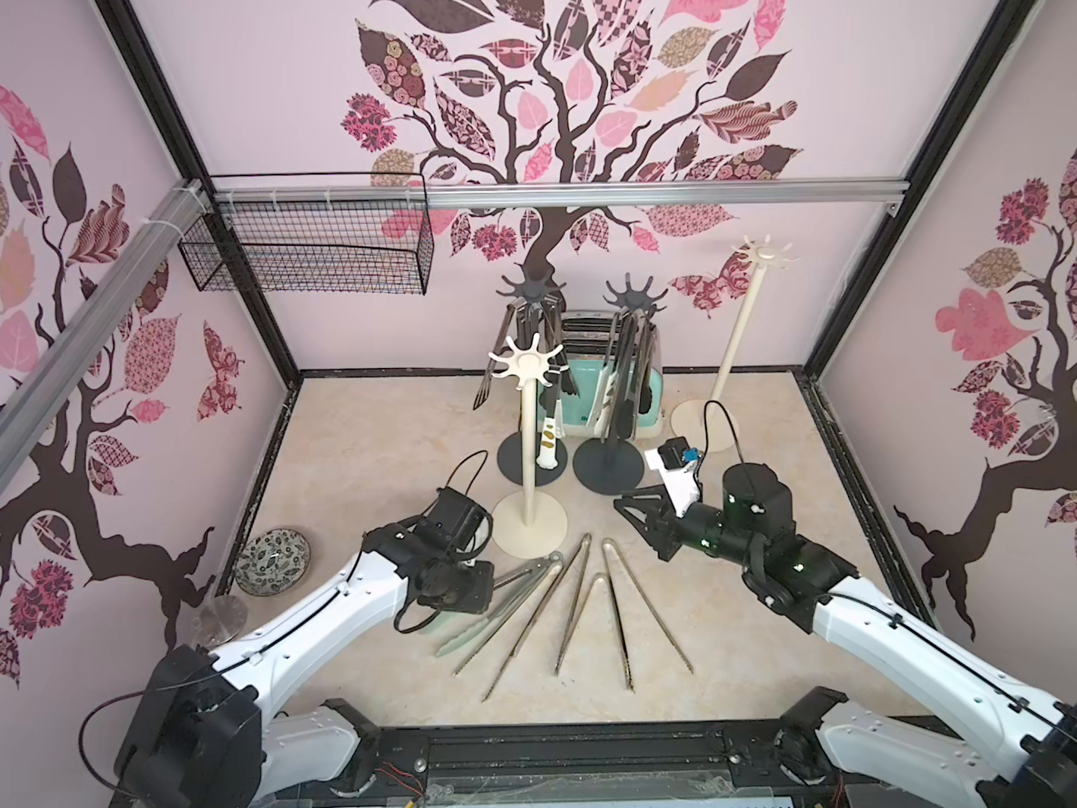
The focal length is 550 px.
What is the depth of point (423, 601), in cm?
74.6
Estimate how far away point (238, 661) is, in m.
0.44
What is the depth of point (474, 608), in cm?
72.1
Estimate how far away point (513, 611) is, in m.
0.89
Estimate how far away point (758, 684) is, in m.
0.82
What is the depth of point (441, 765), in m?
0.76
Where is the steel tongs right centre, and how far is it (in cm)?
(607, 545), 96.6 cm
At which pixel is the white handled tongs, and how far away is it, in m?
(554, 427), 0.737 m
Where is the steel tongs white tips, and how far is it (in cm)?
(601, 410), 86.1 cm
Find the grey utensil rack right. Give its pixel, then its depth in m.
(614, 465), 1.071 m
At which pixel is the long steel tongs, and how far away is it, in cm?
(556, 565), 93.8 cm
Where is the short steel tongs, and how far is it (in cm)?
(601, 577), 92.7 cm
